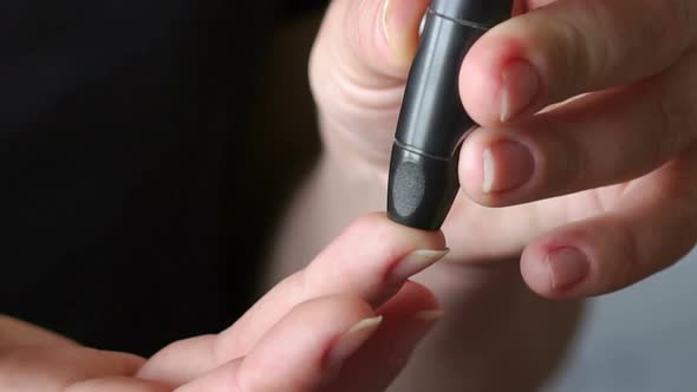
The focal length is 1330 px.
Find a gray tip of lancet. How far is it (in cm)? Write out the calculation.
Position in the image: (421, 189)
Edges: (419, 154), (422, 229)
Span in the image = sqrt((422 - 419)**2 + (229 - 154)**2) = 75 px
Actual span ~ 1.5 cm
Distance from the camera = focal length * actual span / span in the image = 1330 * 1.5 / 75 = 26.6 cm
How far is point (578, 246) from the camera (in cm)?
28.7
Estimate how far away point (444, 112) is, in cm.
25.5
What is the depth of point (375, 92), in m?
0.337
